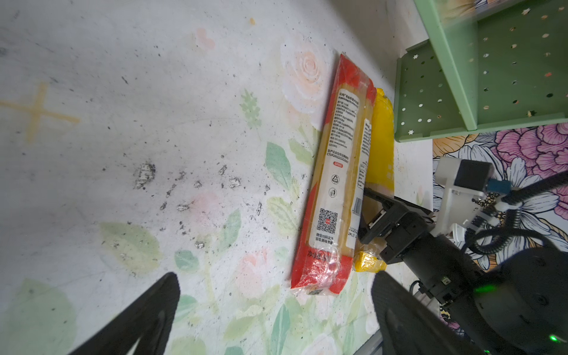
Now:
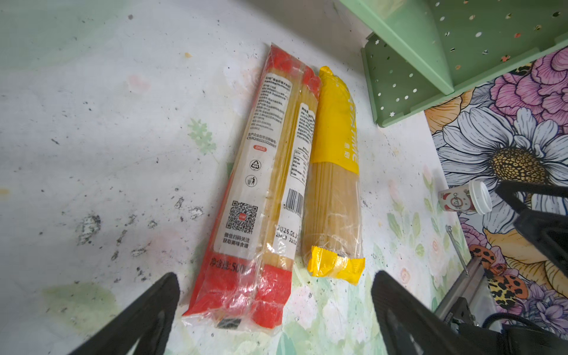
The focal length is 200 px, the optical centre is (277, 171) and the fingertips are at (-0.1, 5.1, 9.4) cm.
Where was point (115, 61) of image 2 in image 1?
[187, 9]
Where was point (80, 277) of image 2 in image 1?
[132, 219]
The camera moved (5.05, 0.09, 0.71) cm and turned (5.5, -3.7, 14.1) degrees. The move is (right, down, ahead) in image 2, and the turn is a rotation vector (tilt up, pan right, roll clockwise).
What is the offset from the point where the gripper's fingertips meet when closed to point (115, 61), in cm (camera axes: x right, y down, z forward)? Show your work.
In image 1: (187, 9)
Lens distortion: small
Without the rotation = (187, 9) rotated by (-5.5, 3.7, -14.1) degrees = (176, 65)
Parallax in x = 176 - 115 = 61 px
Pixels from centre = 176 - 277 = -101 px
Depth = (focal length * move right - pixels from centre * move ahead) / parallax = (200 * 5.05 - (-101) * 0.71) / 61 = (1010 - (-71.71)) / 61 = 1081.71 / 61 = 17.7 cm
Right of the camera ~ -14.4 cm
Down from the camera ~ -9.1 cm
From the fingertips = (right, down, depth) - fingertips = (-14.4, -9.1, 17.7) - (-0.1, 5.1, 9.4) = (-14.3, -14.2, 8.3) cm
Between the fingers? no
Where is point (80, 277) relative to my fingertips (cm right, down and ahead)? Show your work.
In image 1: (132, 219)
Lens distortion: small
Without the rotation = (132, 219) rotated by (-5.5, 3.7, -14.1) degrees = (164, 270)
Parallax in x = 164 - 80 = 84 px
Pixels from centre = 164 - 277 = -113 px
Depth = (focal length * move right - pixels from centre * move ahead) / parallax = (200 * 5.05 - (-113) * 0.71) / 84 = (1010 - (-80.23)) / 84 = 1090.23 / 84 = 13.0 cm
Right of the camera ~ -12.8 cm
Down from the camera ~ 6.5 cm
From the fingertips = (right, down, depth) - fingertips = (-12.8, 6.5, 13.0) - (-0.1, 5.1, 9.4) = (-12.7, 1.4, 3.6) cm
Between the fingers? no
